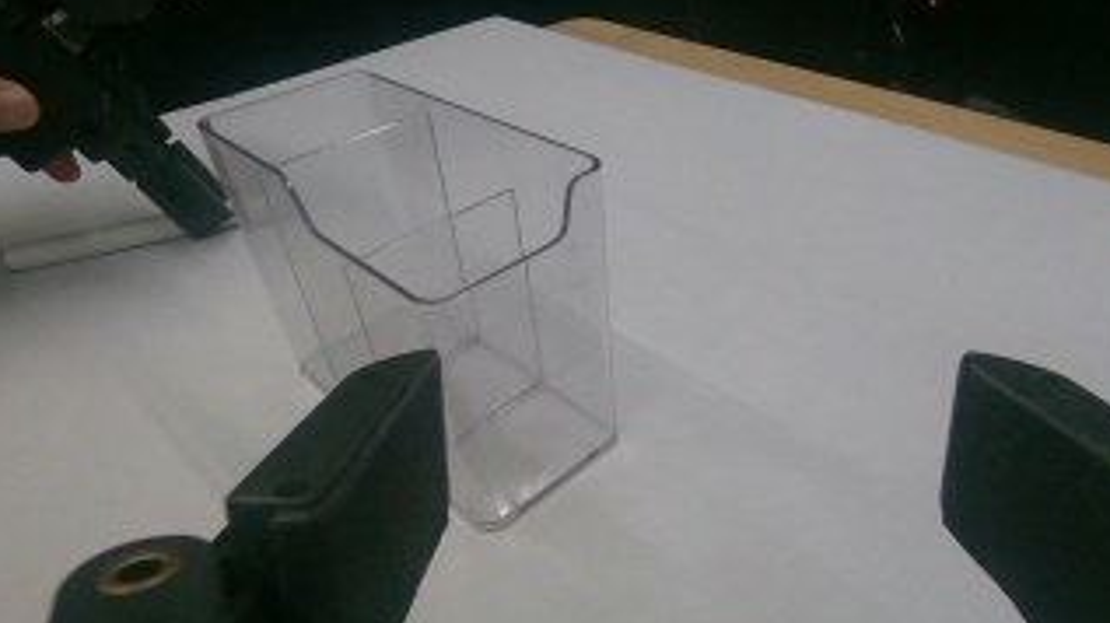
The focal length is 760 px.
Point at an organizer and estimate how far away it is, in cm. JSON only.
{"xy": [435, 243], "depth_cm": 22.5}
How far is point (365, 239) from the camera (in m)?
0.258
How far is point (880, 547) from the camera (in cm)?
22.3
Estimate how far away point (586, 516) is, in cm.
23.7
